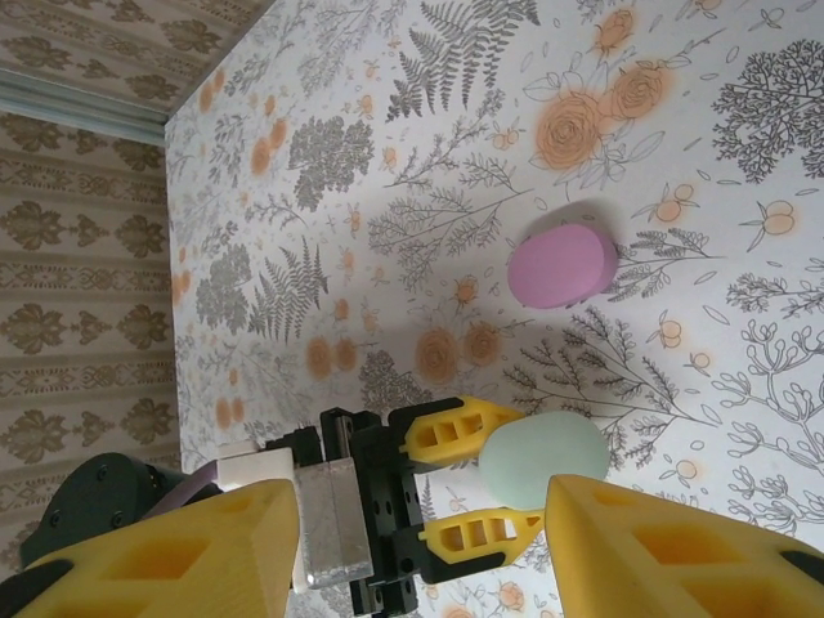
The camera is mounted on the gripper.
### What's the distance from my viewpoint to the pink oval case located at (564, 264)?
26.7 cm or so.

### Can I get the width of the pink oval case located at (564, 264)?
4.0 cm or so.

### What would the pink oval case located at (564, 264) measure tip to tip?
Maybe 6.1 cm.

